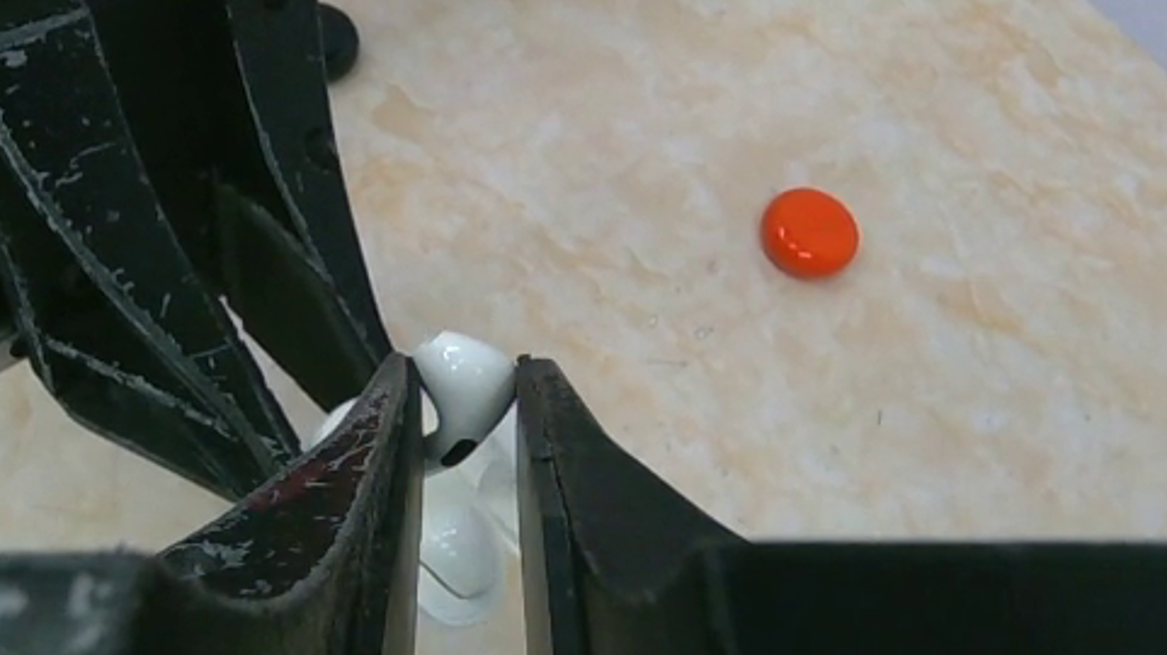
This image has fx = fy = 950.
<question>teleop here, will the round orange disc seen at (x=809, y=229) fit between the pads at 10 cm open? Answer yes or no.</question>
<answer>Yes.</answer>
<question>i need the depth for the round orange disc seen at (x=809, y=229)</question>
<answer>47.3 cm.</answer>
